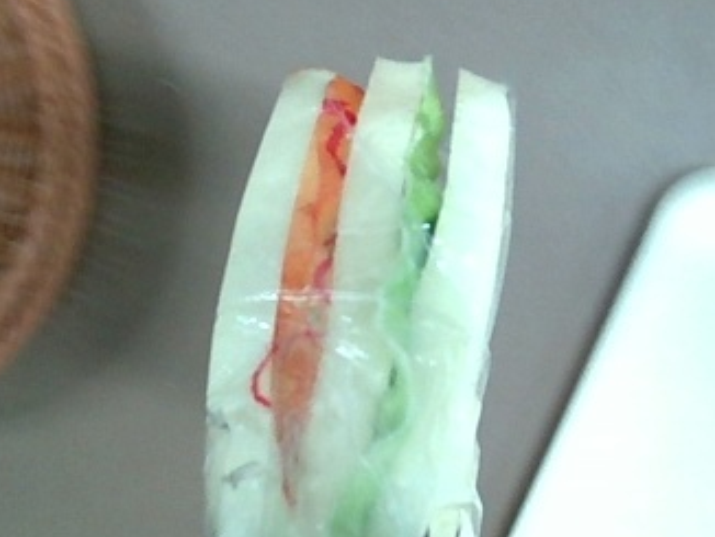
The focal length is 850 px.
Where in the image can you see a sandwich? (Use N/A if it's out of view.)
(354, 358)
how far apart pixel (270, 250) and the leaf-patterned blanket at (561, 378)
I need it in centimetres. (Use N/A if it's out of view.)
N/A
